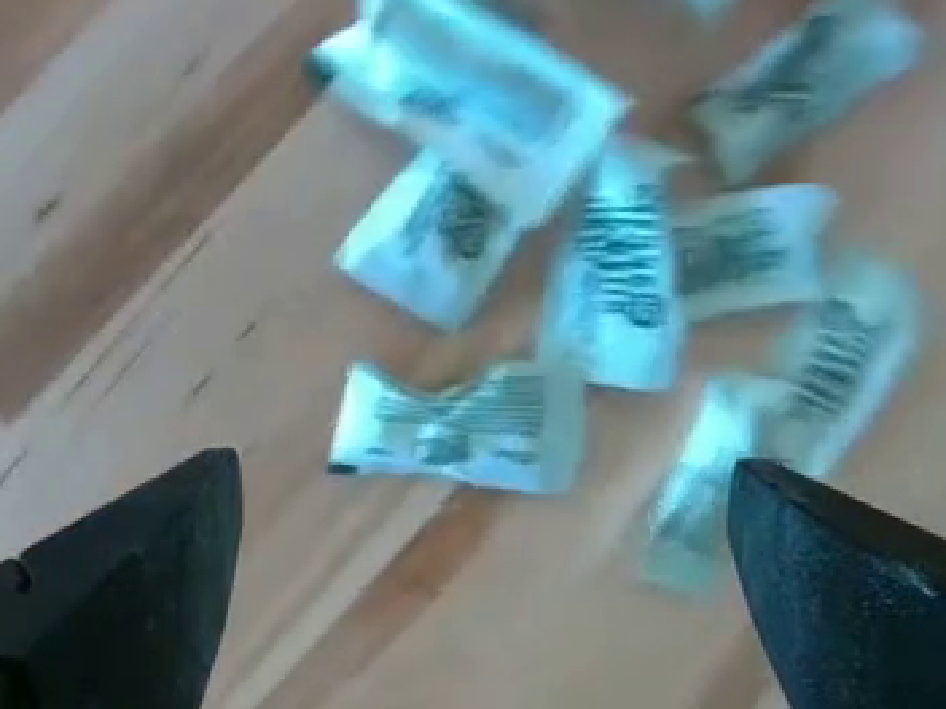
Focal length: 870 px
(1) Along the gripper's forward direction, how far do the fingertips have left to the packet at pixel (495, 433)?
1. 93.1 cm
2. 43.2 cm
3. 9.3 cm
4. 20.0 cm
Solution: 3. 9.3 cm
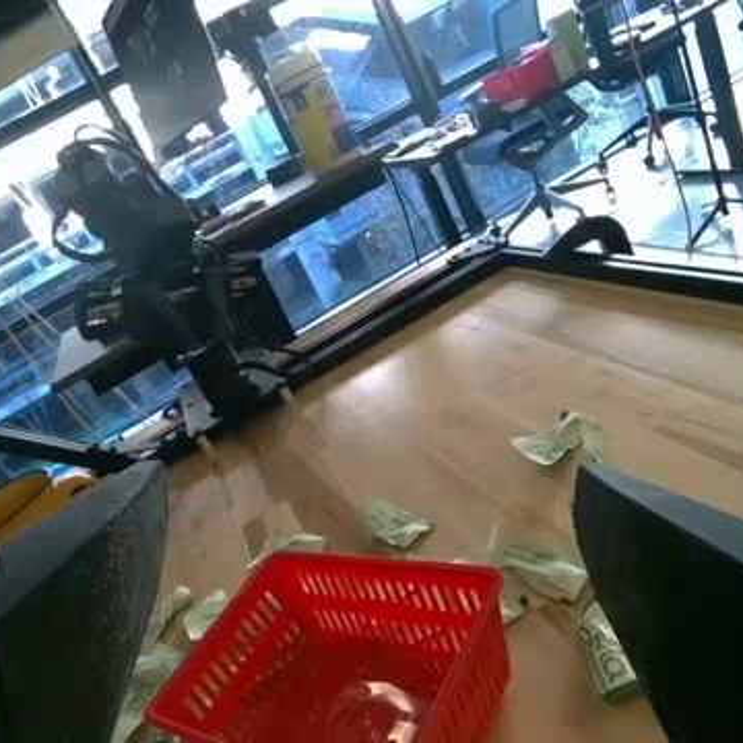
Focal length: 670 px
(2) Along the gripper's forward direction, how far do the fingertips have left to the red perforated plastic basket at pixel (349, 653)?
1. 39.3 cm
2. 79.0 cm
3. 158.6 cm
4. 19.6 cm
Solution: 4. 19.6 cm
